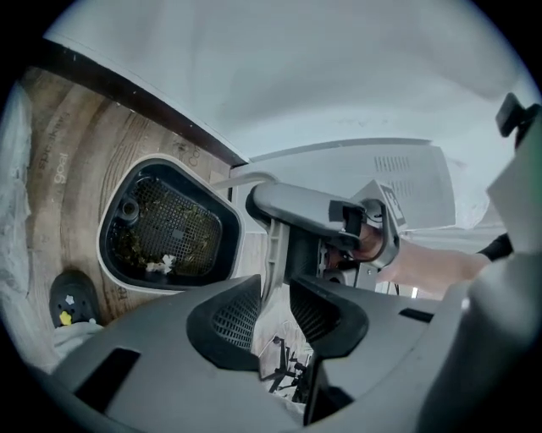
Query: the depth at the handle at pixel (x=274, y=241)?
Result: Approximately 0.104 m.
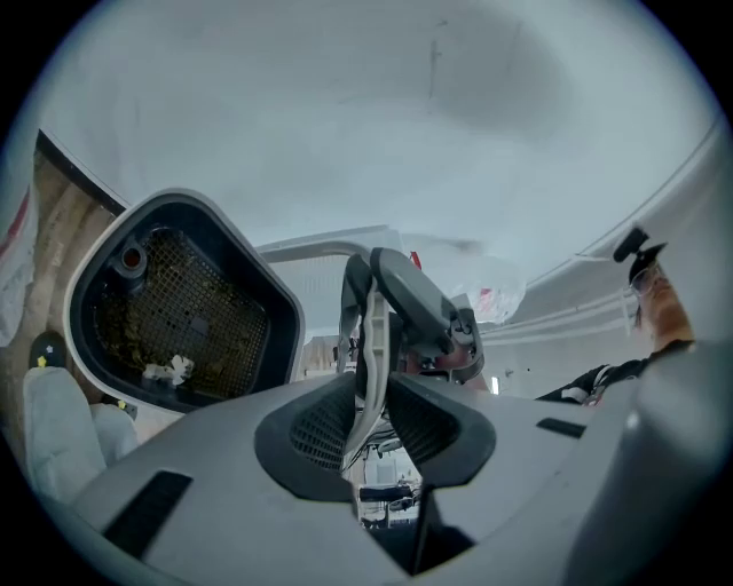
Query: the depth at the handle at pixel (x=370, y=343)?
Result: Approximately 0.110 m.
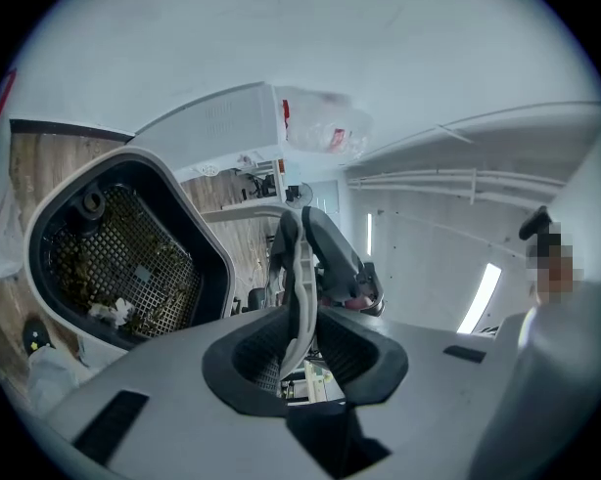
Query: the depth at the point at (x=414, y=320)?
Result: Approximately 2.887 m.
